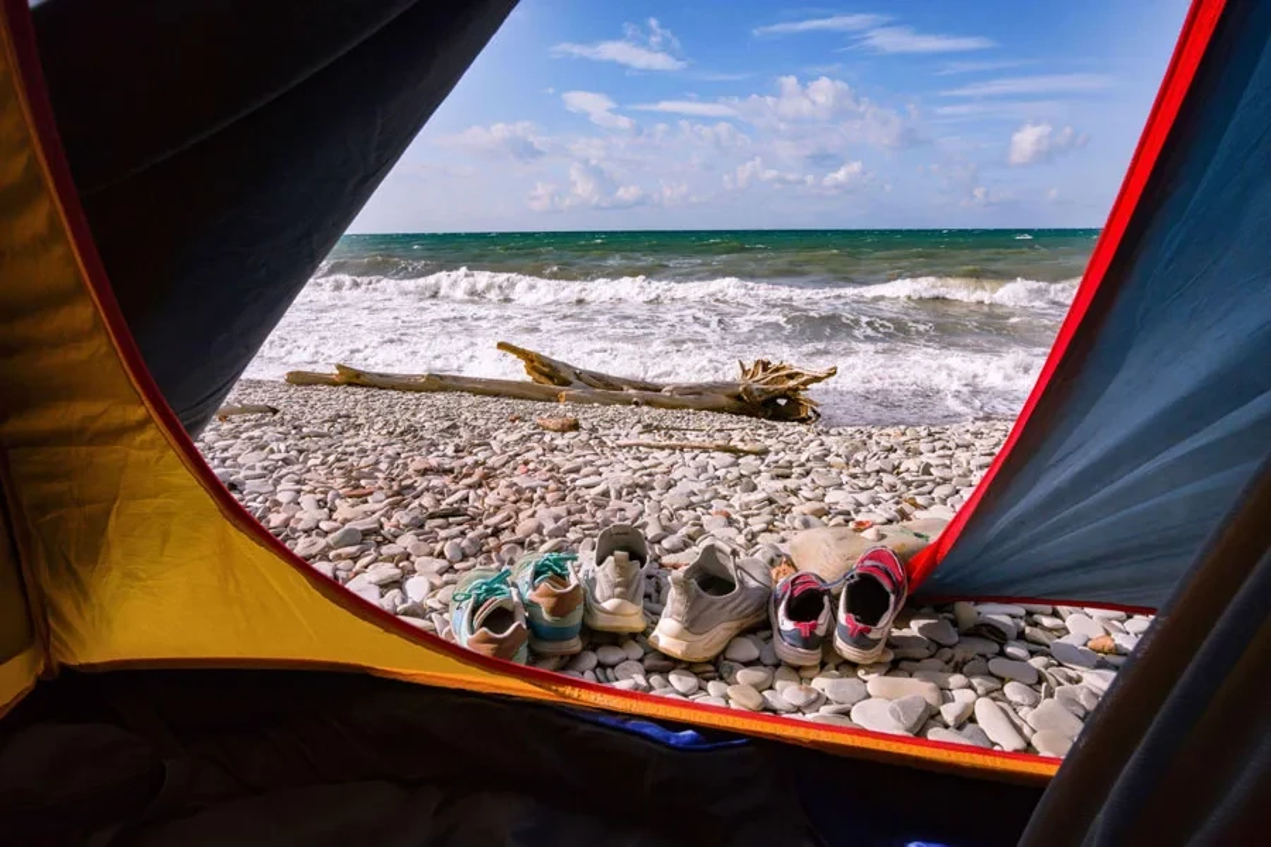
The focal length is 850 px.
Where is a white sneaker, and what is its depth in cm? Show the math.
Location: (711, 606)
Opposite edges: (661, 651), (759, 562)
Span in pixels = √((759 - 661)² + (651 - 562)²) = 132 px
True span ≈ 26.2 cm
Distance = focal length · true span / span in pixels = 850 · 26.2 / 132 = 168.7 cm
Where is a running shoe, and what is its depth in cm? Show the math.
Location: (870, 604)
Opposite edges: (853, 661), (886, 548)
Span in pixels = √((886 - 853)² + (661 - 548)²) = 118 px
True span ≈ 23.1 cm
Distance = focal length · true span / span in pixels = 850 · 23.1 / 118 = 166.4 cm
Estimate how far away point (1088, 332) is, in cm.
126.1
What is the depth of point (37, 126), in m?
1.017
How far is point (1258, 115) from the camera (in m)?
1.049
